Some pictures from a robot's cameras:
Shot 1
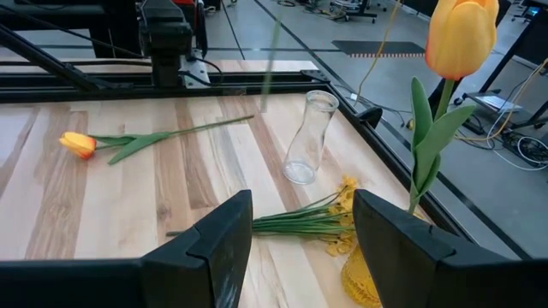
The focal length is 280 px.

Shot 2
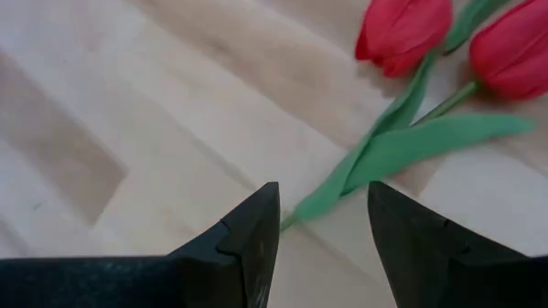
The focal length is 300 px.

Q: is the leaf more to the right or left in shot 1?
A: left
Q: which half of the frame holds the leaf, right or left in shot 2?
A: right
